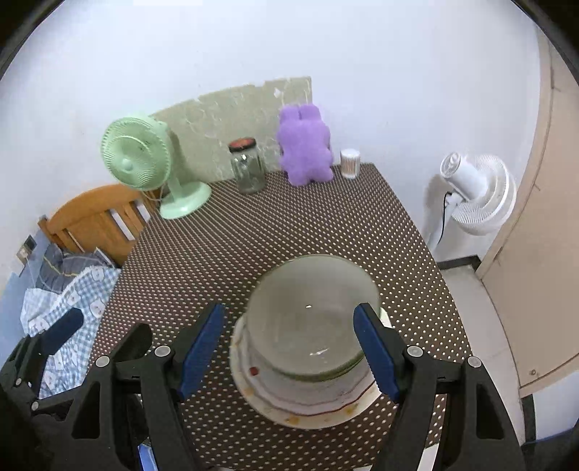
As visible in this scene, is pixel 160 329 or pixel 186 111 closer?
pixel 160 329

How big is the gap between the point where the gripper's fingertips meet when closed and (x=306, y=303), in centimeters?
10.5

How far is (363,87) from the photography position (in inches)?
18.89

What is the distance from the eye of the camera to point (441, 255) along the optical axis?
1054 mm

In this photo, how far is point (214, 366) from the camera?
11.10 inches

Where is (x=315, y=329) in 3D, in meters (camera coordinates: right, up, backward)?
(0.026, -0.080, -0.206)

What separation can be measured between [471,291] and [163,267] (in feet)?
4.903

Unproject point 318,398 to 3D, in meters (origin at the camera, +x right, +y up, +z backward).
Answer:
(0.032, -0.162, -0.199)

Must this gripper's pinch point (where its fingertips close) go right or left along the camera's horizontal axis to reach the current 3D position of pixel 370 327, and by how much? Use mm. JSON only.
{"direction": "right", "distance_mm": 37}

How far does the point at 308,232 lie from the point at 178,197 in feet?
1.329

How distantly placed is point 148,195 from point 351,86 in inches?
28.89

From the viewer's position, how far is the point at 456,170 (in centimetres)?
47.4

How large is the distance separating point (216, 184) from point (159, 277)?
366 millimetres

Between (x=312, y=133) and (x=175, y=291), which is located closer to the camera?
(x=175, y=291)

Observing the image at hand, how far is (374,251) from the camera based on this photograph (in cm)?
39.8

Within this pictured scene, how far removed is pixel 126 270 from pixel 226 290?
30.0 centimetres

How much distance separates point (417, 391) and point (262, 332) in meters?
0.161

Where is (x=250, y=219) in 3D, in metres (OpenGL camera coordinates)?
(-0.087, 0.066, -0.509)

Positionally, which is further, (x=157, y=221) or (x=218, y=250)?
(x=157, y=221)

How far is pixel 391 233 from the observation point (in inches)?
16.61

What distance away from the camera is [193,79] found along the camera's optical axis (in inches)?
17.33

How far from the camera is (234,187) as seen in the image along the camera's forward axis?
630 millimetres

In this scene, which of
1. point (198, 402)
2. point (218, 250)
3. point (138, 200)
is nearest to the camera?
point (198, 402)

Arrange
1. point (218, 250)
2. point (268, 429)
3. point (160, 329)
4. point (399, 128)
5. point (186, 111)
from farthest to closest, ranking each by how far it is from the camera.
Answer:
point (399, 128), point (186, 111), point (218, 250), point (160, 329), point (268, 429)

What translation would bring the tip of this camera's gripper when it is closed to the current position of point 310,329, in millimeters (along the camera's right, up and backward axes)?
(20, -43, -78)

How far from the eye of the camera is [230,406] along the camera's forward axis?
24.0cm

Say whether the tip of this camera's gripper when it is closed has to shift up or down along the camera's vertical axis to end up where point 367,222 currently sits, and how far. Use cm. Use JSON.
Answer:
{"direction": "up", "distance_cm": 8.9}
